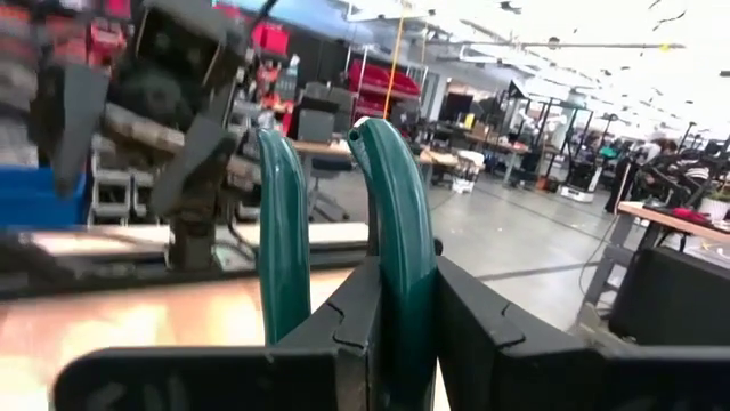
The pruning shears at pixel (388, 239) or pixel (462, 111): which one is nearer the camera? the pruning shears at pixel (388, 239)
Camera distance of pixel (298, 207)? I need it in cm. 11 cm
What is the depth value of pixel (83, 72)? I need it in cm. 20 cm
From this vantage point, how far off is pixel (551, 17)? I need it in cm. 475 cm
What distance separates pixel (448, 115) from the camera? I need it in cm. 559 cm
